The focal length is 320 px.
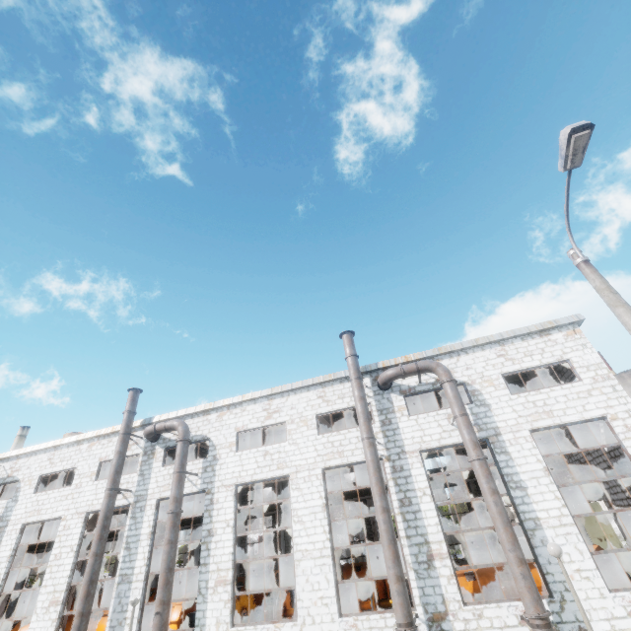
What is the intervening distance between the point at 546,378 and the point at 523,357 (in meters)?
5.65

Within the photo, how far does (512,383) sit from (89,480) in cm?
2691

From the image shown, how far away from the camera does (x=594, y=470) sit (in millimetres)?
16094

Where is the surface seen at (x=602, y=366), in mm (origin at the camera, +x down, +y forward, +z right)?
(2163, 13438, 12241)

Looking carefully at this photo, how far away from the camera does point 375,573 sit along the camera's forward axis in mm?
22797

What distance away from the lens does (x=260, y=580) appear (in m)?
24.9

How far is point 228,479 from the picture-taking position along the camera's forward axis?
15758 mm

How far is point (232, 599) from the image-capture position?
43.1 feet

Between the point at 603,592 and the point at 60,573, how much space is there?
23.1 metres

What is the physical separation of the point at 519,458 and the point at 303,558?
31.7 ft

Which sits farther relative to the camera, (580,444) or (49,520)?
(49,520)

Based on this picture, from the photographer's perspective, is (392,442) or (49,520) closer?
(392,442)

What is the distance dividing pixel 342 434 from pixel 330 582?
556 cm

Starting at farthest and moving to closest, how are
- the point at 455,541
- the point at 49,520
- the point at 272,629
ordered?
1. the point at 455,541
2. the point at 49,520
3. the point at 272,629

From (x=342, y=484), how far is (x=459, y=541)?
92.7ft

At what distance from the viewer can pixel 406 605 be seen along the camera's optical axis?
10461 millimetres

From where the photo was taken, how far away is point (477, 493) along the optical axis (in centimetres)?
2633

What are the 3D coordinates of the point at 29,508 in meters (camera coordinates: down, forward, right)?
(11.26, 18.44, -16.74)

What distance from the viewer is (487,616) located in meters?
10.6

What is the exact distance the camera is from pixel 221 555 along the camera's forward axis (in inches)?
553

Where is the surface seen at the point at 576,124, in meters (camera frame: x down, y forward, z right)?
(-3.77, 6.23, 5.15)

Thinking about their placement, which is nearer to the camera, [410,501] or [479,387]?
[410,501]

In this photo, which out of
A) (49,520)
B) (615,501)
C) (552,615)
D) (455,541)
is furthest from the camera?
(455,541)
